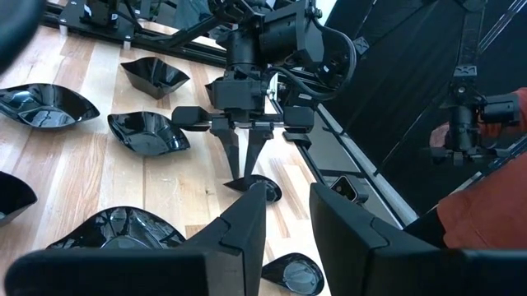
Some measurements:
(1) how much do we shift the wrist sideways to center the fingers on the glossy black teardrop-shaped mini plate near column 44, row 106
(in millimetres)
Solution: 290 millimetres to the left
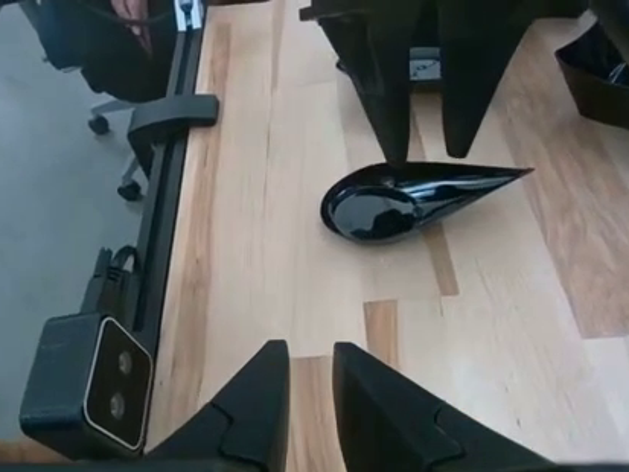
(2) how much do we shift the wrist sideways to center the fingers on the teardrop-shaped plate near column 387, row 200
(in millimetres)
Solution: 53 millimetres to the right
